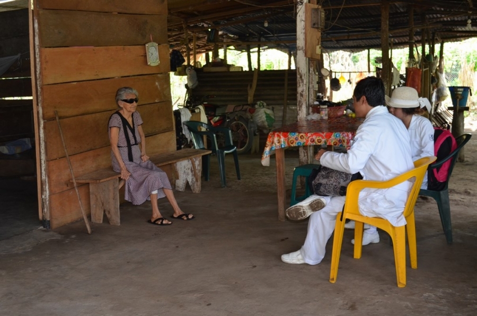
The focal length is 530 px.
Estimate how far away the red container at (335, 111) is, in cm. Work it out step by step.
Endpoints: (328, 112), (345, 110)
True size ≈ 20.0 cm
Size in pixels = √((345 − 328)² + (112 − 110)²) = 17 px
Depth = focal length × true size / size in pixels = 530 × 20.0 / 17 = 623.5 cm
